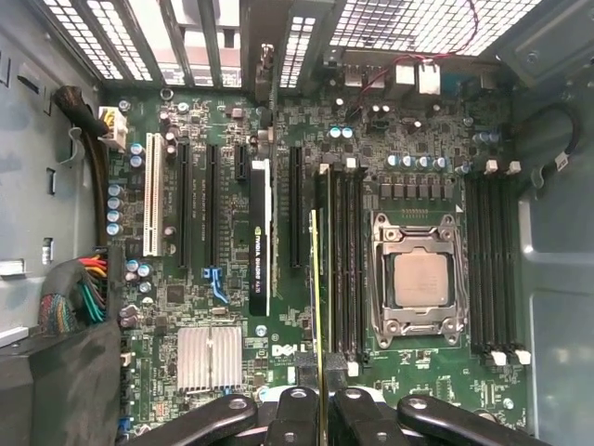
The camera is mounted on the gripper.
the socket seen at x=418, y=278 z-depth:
280 millimeters
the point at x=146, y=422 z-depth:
255 millimeters
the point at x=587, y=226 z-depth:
246 millimeters
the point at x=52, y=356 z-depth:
159 millimeters
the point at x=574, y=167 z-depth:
256 millimeters
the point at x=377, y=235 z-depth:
286 millimeters
